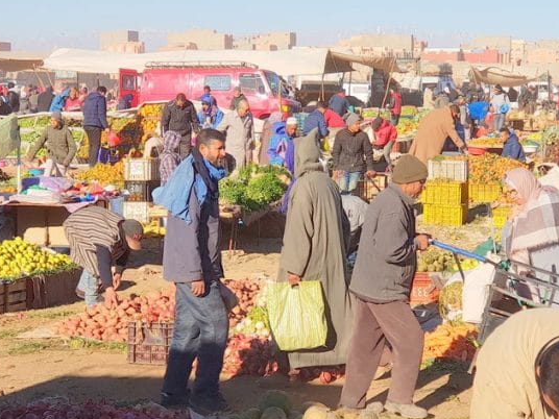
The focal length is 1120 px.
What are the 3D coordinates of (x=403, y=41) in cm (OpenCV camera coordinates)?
(793, -1081, 7151)

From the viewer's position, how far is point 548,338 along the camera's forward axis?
392 cm

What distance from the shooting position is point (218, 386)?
28.2 feet

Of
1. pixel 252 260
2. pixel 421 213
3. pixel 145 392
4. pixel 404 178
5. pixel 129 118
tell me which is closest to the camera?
pixel 404 178

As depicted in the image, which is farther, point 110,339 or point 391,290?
point 110,339

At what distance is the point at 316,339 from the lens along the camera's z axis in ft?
27.8

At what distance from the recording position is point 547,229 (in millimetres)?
7672

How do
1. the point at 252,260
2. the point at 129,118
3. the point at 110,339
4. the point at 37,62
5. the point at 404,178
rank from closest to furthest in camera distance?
the point at 404,178 < the point at 110,339 < the point at 252,260 < the point at 129,118 < the point at 37,62

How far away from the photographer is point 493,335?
4.15m

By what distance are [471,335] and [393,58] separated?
22.8 meters

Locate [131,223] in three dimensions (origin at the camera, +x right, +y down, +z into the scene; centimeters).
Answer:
(-146, 14, 1119)

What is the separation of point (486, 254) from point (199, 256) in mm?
3966

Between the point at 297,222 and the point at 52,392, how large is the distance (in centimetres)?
250

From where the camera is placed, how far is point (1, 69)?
132 ft

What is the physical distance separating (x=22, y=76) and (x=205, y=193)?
71142 mm

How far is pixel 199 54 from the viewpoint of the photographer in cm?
3130

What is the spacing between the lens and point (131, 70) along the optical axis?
3234cm

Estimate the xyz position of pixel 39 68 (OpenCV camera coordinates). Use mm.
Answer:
(-7682, -4523, 36049)

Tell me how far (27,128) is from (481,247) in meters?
15.6

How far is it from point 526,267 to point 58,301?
21.8ft

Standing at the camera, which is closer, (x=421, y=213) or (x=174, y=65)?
(x=421, y=213)

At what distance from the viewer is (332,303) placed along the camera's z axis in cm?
871

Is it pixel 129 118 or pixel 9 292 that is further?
pixel 129 118
